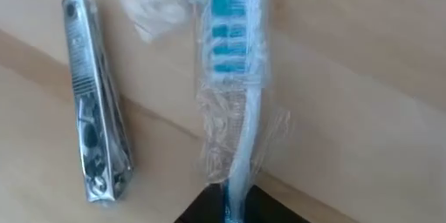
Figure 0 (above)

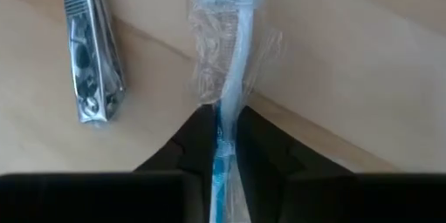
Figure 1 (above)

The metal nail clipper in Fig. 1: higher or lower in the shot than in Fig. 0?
Higher.
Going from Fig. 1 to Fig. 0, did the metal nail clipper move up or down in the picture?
Down.
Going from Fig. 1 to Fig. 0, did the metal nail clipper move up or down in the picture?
Down.
